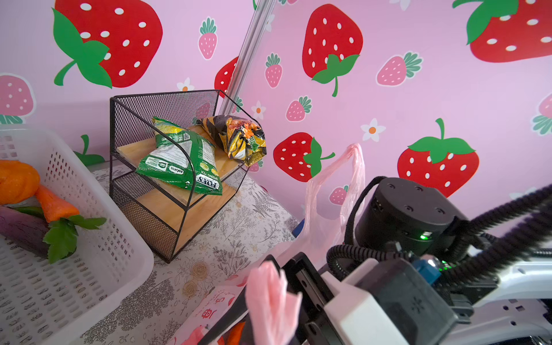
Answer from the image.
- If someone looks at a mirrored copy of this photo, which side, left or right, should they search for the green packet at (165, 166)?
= right
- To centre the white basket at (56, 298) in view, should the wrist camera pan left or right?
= left
